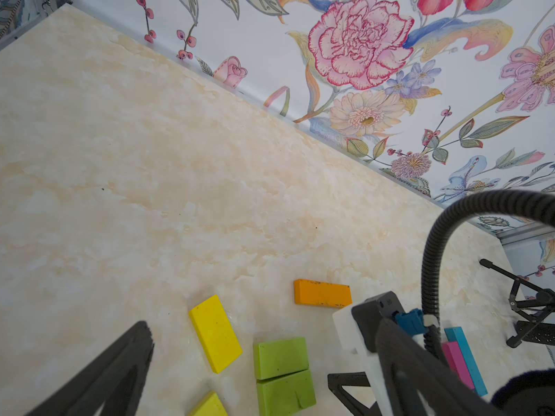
(1) lateral delta fingertips to the orange block located at <315, 293>
Solution: Right: 6.5 centimetres
(2) what's the side-to-side gap from the fingers to the yellow block located at <211, 324>
Solution: Left: 5.3 centimetres
(3) Before grasping the green block located at <285, 393>, does the gripper need to go left?
Solution: No
(4) Determine the axial distance between the fingertips and the yellow block located at <211, 324>.
Solution: 9.4 centimetres
(5) To aim the TCP right at the green block located at <285, 393>, is that up or down in the image?
Solution: Down
(6) At what distance from the camera does the orange block located at <315, 293> appear?
Solution: 30.2 centimetres
(7) How much more must the gripper move forward for its fingers to be level with the green block located at <285, 393>?
Solution: 6.7 centimetres
